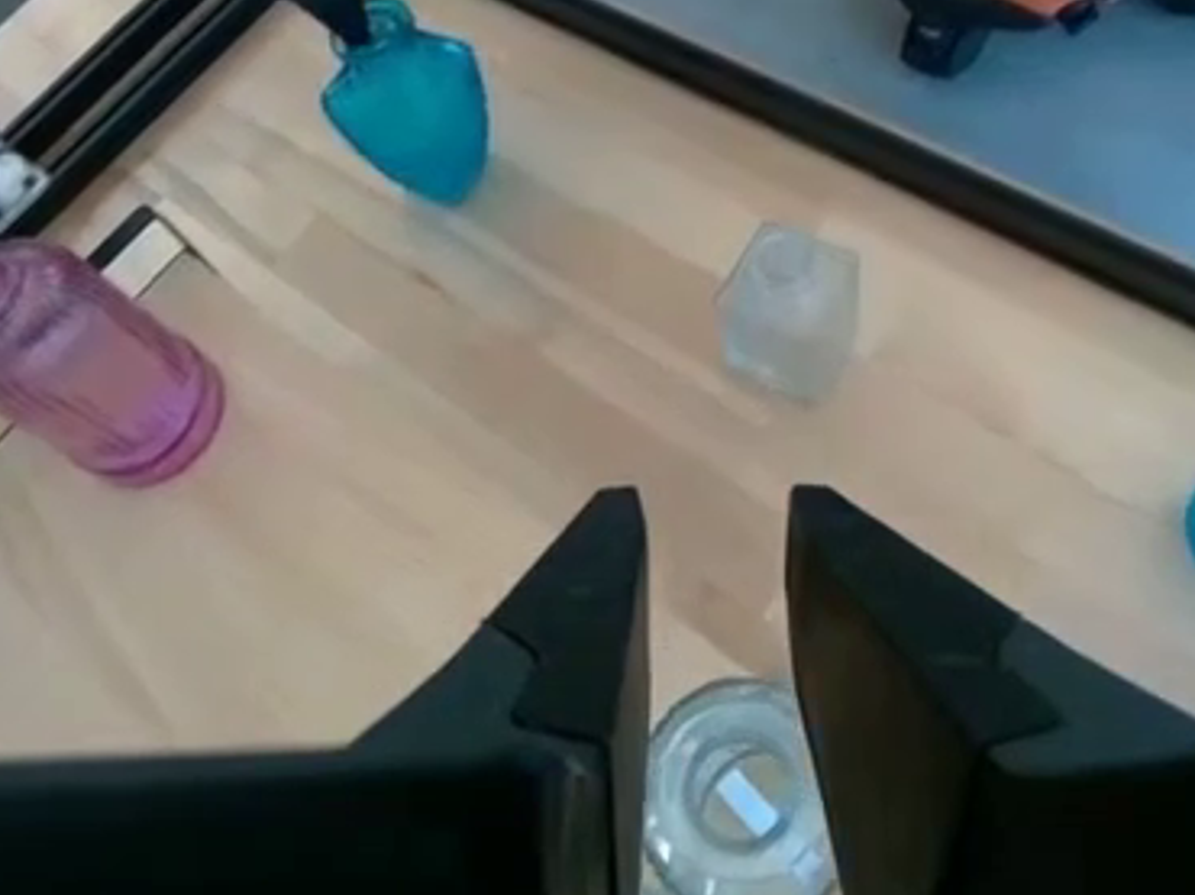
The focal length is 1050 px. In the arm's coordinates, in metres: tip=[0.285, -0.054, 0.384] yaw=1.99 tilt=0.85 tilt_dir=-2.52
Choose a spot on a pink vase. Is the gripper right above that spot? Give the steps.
Pink vase: at (46, 344)
Going straight down, the gripper lands at: (842, 812)
Offset right in the image: about -0.237 m
Offset up in the image: about 0.130 m
Image right, in the arm's axes = (cos(yaw), sin(yaw)) = (cos(1.99), sin(1.99)) = (-0.407, 0.913)
Image up, in the arm's axes = (-sin(yaw), cos(yaw)) = (-0.913, -0.407)
Move = offset right * image right + offset up * image up = -0.237 * (-0.407, 0.913) + 0.130 * (-0.913, -0.407) = (-0.022, -0.269) m
New position = tip + move = (0.285, -0.054) + (-0.022, -0.269) = (0.263, -0.323) m
Distance to move = sqrt((-0.022)^2 + (-0.269)^2) = 0.270 m
Lined up (within 0.02 m)? 0.270 >= 0.02, so no
